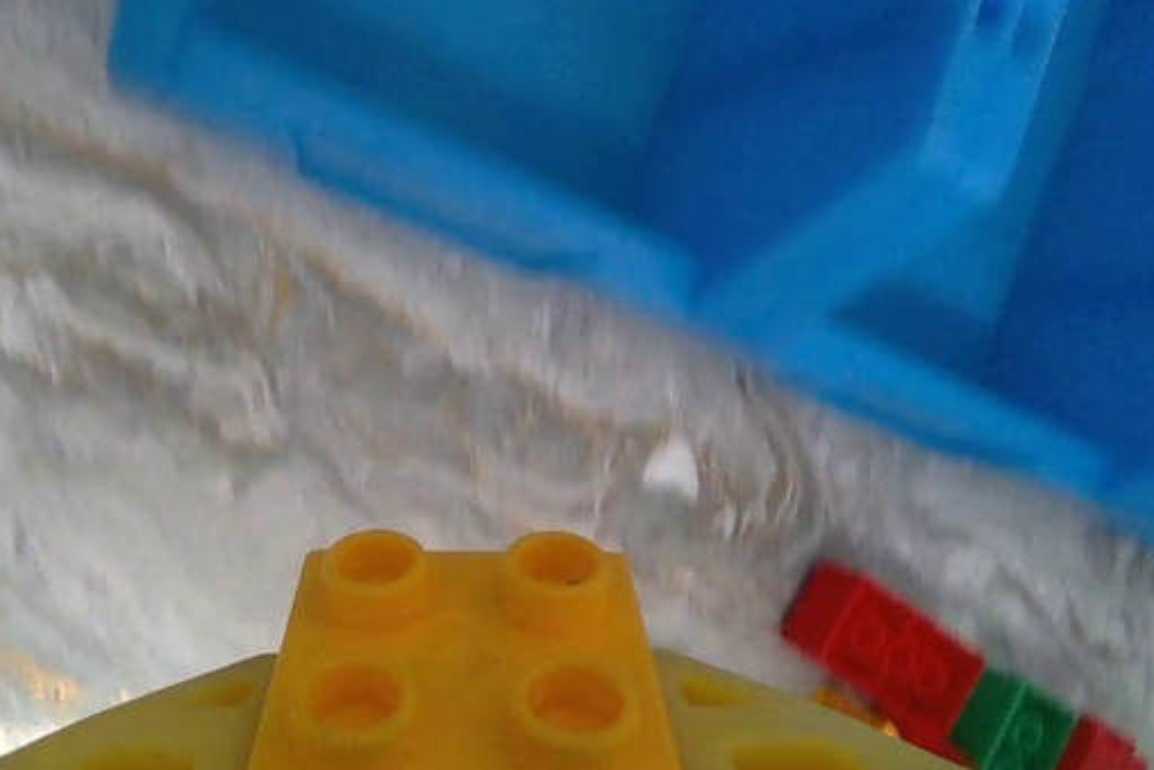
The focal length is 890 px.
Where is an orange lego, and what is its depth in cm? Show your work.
Position in the image: (466, 752)
Edge pixels: (262, 724), (666, 724)
Span in the image = 666 - 262 = 404 px
Physical span: about 2.9 cm
Distance = focal length * physical span / span in the image = 890 * 2.9 / 404 = 6.4 cm
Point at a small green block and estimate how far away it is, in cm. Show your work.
Position in the image: (1012, 730)
Edge pixels: (966, 707), (1060, 757)
Span in the image = sqrt((1060 - 966)^2 + (757 - 707)^2) = 106 px
Physical span: about 3.8 cm
Distance = focal length * physical span / span in the image = 890 * 3.8 / 106 = 31.9 cm
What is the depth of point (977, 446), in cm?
25.7
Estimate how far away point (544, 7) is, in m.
0.25
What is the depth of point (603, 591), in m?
0.07
